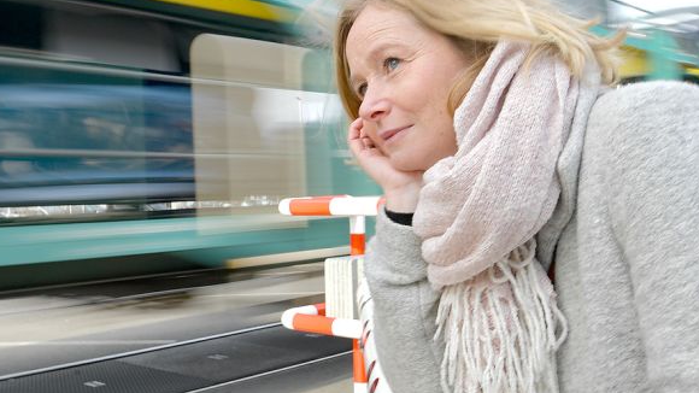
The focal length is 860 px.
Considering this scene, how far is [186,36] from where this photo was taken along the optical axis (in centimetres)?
444

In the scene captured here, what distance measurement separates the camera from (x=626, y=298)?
0.91m

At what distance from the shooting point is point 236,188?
15.4ft

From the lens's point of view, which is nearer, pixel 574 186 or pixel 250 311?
pixel 574 186

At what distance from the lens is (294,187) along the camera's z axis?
503 centimetres

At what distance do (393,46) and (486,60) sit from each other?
14 centimetres

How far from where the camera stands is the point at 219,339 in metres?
5.97

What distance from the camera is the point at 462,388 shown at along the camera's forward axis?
1.12m

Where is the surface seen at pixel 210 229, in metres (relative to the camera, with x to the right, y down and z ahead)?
(-0.73, 0.17, 4.49)

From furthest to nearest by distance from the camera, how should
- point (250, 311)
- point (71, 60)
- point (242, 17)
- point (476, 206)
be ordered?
point (250, 311)
point (242, 17)
point (71, 60)
point (476, 206)

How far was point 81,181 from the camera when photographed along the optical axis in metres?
3.97

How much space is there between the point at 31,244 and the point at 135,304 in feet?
5.31

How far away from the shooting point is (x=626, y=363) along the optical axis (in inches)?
36.4

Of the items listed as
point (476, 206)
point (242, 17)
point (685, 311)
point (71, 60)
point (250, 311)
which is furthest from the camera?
point (250, 311)

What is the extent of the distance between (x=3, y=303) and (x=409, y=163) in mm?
3406

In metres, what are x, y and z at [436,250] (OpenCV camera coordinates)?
(0.10, 0.06, 1.06)

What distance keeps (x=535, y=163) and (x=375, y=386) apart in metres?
0.70

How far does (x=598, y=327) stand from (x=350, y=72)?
63 cm

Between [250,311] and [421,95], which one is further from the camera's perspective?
[250,311]

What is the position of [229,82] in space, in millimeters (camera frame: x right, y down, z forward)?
(-663, -629, 4713)

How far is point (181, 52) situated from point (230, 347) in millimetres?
2220

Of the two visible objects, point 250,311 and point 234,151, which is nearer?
point 234,151

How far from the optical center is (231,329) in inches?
241
